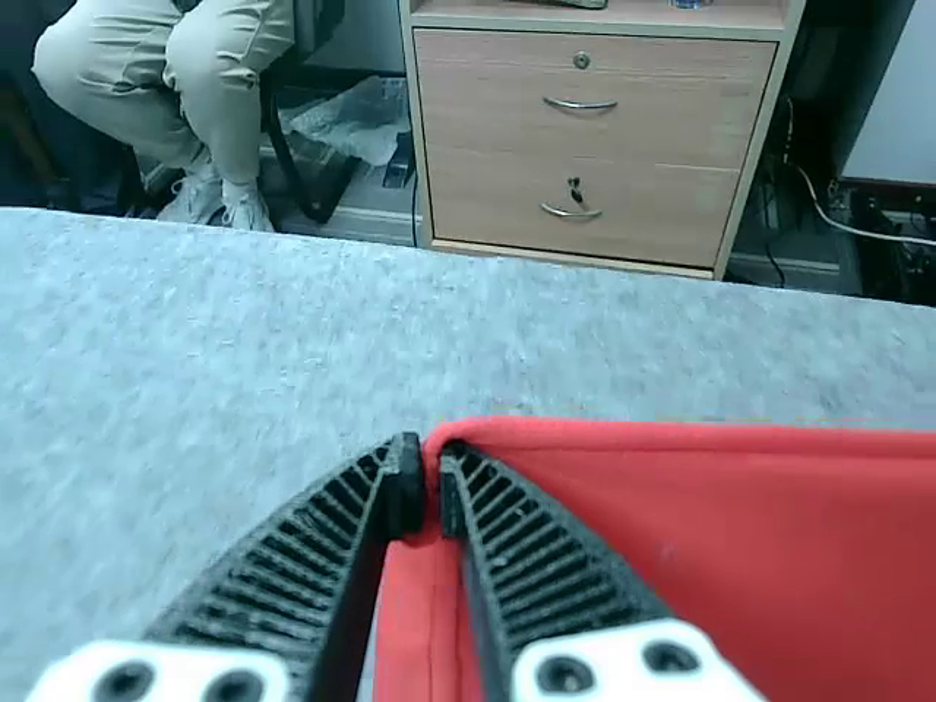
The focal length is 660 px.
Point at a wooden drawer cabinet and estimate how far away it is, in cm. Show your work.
Position in the image: (593, 132)
Edges: (414, 139), (762, 139)
Size in pixels = 762 − 414 = 348 px
Real size ≈ 50.0 cm
Depth = focal length × real size ÷ size in pixels = 660 × 50.0 ÷ 348 = 94.8 cm
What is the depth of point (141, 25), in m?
1.134
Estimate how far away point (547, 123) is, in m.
0.971
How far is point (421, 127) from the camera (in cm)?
102.5
